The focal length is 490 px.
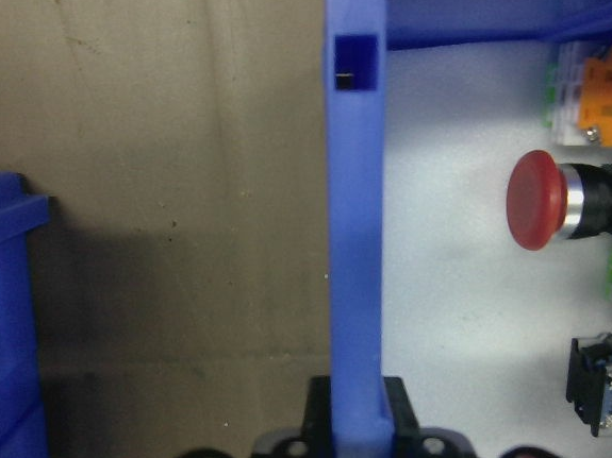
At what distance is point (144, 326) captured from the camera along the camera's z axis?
26.3 centimetres

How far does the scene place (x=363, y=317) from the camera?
106mm

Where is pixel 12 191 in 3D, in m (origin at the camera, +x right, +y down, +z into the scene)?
(-0.139, -0.018, 0.236)

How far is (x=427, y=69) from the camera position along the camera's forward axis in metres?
0.196

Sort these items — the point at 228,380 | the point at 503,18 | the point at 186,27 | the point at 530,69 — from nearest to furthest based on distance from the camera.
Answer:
the point at 503,18
the point at 530,69
the point at 186,27
the point at 228,380

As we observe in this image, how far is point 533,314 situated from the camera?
22.1cm

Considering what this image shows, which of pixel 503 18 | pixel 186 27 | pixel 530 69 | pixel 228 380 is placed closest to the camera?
pixel 503 18

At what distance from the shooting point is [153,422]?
0.277m

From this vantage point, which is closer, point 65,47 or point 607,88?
point 607,88

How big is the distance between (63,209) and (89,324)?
2.46 inches

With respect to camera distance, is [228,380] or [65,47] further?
[228,380]

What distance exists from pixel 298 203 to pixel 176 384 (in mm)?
122

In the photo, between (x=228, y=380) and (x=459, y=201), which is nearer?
(x=459, y=201)

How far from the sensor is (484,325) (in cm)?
22.4

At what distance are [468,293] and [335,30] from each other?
159 millimetres

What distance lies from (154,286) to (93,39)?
12.2cm

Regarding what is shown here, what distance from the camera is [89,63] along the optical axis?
0.231 metres

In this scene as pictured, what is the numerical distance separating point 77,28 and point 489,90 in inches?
7.26

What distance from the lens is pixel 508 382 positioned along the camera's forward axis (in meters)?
0.231

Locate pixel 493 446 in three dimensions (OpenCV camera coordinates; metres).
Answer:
(0.093, 0.108, 0.241)

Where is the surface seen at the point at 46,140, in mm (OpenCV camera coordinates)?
(-125, -43, 241)

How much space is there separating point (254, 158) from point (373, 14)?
150 mm

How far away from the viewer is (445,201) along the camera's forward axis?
8.24 inches
